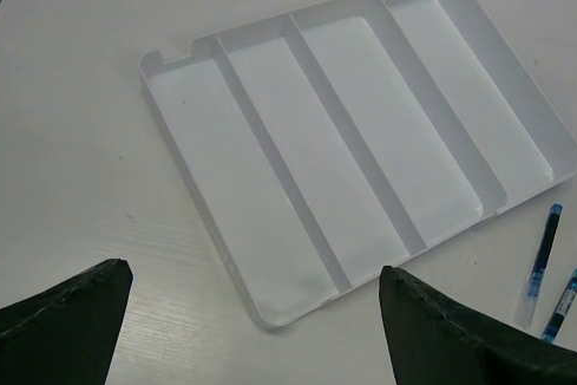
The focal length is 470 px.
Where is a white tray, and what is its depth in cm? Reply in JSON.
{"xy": [345, 131], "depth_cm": 45.4}
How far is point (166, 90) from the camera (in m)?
0.434
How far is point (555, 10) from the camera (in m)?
0.583
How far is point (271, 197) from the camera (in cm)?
41.9
